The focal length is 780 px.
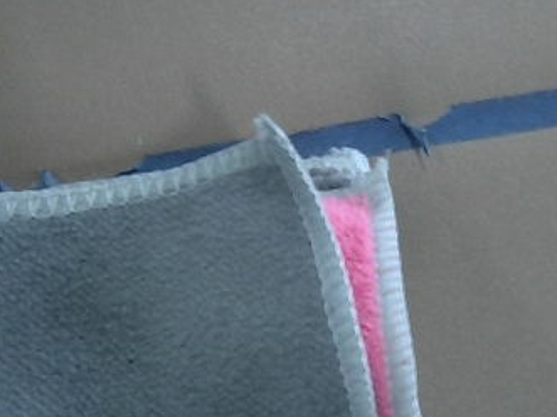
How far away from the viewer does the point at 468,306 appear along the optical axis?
0.20m

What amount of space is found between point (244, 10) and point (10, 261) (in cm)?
8.7

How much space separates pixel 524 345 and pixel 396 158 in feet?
0.20

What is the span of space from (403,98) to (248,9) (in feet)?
0.15

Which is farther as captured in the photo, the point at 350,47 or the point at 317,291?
the point at 350,47

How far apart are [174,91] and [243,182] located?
3.5cm

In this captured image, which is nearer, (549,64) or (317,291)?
(317,291)

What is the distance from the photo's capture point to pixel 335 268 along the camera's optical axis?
0.18 meters

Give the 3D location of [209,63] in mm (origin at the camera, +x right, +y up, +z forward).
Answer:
(-18, 37, 210)

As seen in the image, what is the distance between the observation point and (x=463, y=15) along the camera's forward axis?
21.2cm

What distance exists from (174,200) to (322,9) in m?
0.07

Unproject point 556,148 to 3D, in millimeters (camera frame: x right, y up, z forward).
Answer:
(75, 16, 208)

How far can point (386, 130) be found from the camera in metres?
0.21

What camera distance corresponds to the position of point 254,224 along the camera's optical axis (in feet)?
0.61

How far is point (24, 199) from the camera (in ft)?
0.62

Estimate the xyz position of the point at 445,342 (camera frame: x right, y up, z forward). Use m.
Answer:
(0.044, -0.035, 0.201)

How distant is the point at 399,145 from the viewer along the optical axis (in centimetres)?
20.7

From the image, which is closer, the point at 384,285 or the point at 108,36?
the point at 384,285

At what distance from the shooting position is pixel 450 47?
0.21 meters

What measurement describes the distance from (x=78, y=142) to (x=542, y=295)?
12.7 cm

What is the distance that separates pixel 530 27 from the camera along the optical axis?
21.2cm
